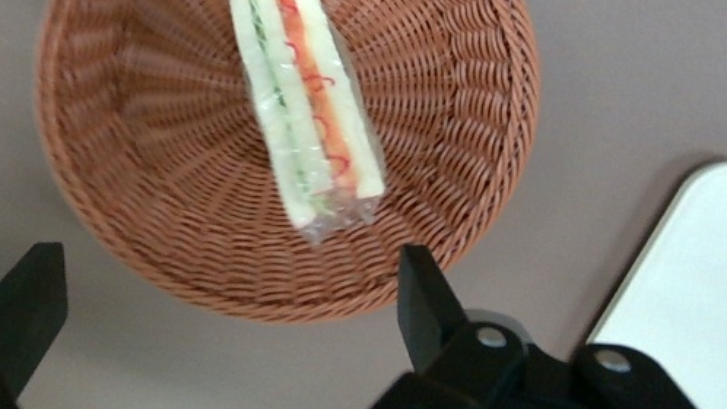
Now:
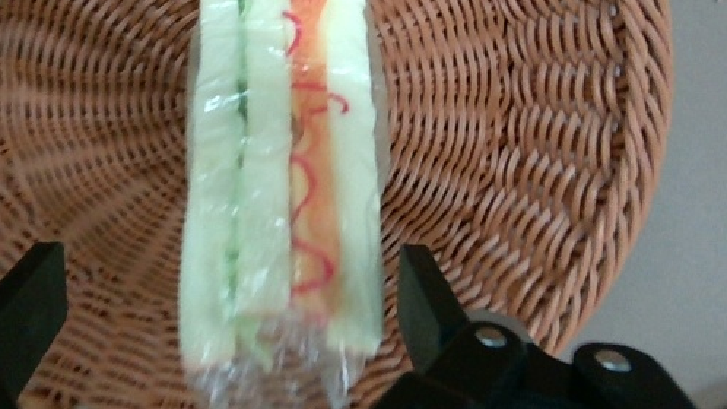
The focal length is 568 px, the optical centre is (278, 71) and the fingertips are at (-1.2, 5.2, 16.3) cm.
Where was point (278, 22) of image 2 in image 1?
[284, 49]
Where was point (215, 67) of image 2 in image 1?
[261, 85]
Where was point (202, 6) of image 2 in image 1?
[240, 52]
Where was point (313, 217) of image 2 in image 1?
[332, 141]
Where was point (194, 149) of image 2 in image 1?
[265, 129]
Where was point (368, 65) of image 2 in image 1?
[338, 55]
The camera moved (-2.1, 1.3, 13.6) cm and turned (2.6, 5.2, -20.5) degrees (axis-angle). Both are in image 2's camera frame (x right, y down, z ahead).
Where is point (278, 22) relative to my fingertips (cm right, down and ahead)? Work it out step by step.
In image 1: (284, 49)
Lens distortion: small
Without the rotation = (284, 49) rotated by (-2.6, -5.2, 20.5) degrees = (236, 69)
Parallax in y = 69 - 22 = 47 px
Pixels from centre = 69 - 71 = -2 px
Depth = (focal length * move down - pixels from centre * move ahead) / parallax = (568 * 1.3 - (-2) * 13.6) / 47 = (738.4 - (-27.2)) / 47 = 765.6 / 47 = 16.3 cm
Right of the camera = (x - centre x) * depth / focal length = (278 - 278) * 16.3 / 568 = 0.0 cm
Down from the camera = (y - centre y) * depth / focal length = (22 - 71) * 16.3 / 568 = -1.4 cm
Offset = (right, down, depth) - fingertips = (0.0, -1.4, 16.3) - (-1.2, 5.2, 16.3) = (1.2, -6.6, 0.0) cm
Would closing now pinch that exact spot? no
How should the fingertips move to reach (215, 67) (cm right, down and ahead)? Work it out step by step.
In image 1: (261, 85)
Lens distortion: small
Without the rotation = (261, 85) rotated by (-2.6, -5.2, 20.5) degrees = (202, 94)
Parallax in y = 94 - 67 = 27 px
Pixels from centre = 94 - 71 = 23 px
Depth = (focal length * move down - pixels from centre * move ahead) / parallax = (568 * 1.3 - 23 * 13.6) / 27 = (738.4 - 312.8) / 27 = 425.6 / 27 = 15.8 cm
Right of the camera = (x - centre x) * depth / focal length = (215 - 278) * 15.8 / 568 = -1.8 cm
Down from the camera = (y - centre y) * depth / focal length = (67 - 71) * 15.8 / 568 = -0.1 cm
Offset = (right, down, depth) - fingertips = (-1.8, -0.1, 15.8) - (-1.2, 5.2, 16.3) = (-0.6, -5.3, -0.5) cm
Would closing now pinch that exact spot? no
